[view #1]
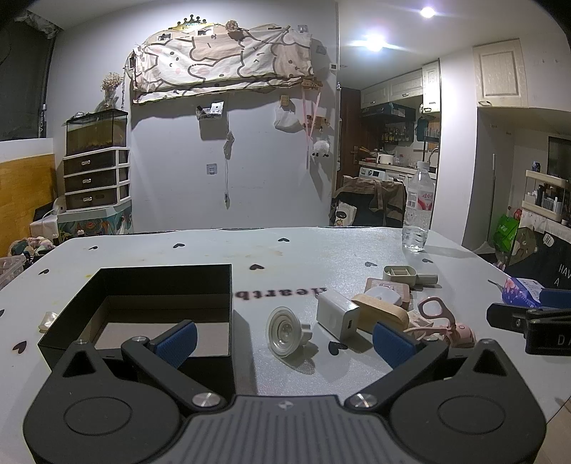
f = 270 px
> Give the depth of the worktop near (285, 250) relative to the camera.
60.0 centimeters.
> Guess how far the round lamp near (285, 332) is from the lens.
29.3 centimeters.
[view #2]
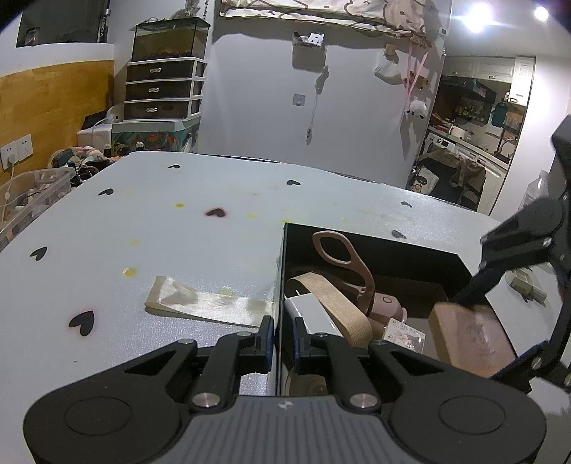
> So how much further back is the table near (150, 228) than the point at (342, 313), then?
11.9 centimeters.
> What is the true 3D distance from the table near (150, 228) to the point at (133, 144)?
89.8 centimeters.
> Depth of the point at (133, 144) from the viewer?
93.2 centimeters.
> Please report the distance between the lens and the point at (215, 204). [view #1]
139.6 centimeters.
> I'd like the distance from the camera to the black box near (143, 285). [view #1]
32.9 centimeters.
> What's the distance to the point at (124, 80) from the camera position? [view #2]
97.8 centimeters.
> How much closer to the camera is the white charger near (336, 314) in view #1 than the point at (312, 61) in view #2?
67.4 centimeters.
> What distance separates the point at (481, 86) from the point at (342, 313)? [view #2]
335.2 centimeters.
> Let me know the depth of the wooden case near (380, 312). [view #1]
31.5 centimeters.
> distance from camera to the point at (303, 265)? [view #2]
26.0 centimeters.
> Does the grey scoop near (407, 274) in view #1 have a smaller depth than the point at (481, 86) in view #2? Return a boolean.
True
